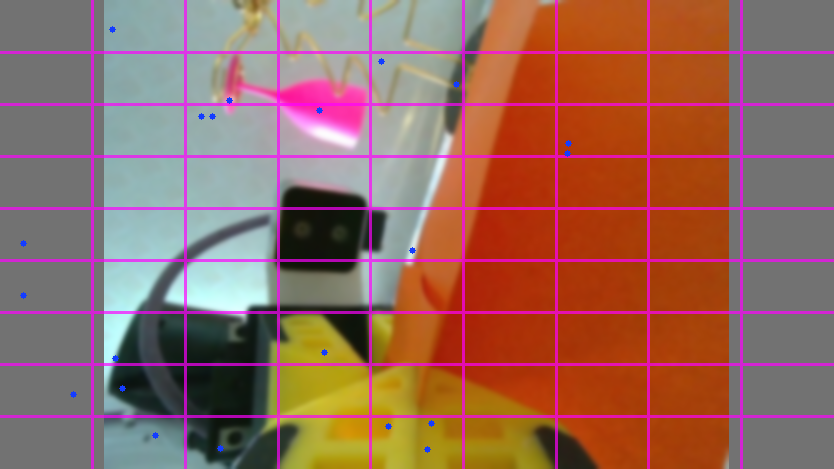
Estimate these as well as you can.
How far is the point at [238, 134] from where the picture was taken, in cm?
57.9 centimetres.

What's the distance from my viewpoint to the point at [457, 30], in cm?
62.4 centimetres.

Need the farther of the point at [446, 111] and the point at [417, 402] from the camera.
The point at [446, 111].

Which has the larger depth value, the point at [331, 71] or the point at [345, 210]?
The point at [331, 71].

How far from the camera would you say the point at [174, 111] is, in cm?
54.7 centimetres.

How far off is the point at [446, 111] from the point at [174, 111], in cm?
39.1 centimetres.

